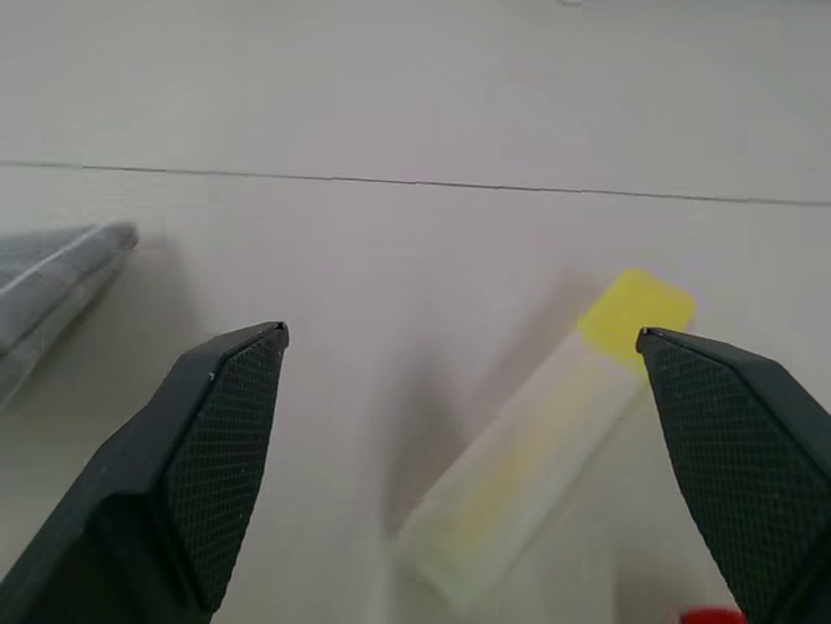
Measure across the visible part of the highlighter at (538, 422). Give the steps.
Physical span ≈ 2.8 cm
Opposite edges: (511, 399), (588, 465)
Span in pixels = √((588 - 511)² + (465 - 399)²) = 101 px
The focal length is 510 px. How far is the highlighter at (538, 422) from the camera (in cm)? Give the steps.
Distance from the camera = focal length · physical span / span in pixels = 510 · 2.8 / 101 = 14.1 cm
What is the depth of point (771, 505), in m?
0.06
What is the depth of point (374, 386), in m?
0.16
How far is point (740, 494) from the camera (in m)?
0.07
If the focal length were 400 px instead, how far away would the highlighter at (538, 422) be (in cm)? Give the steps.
Distance from the camera = focal length · physical span / span in pixels = 400 · 2.8 / 101 = 11.1 cm
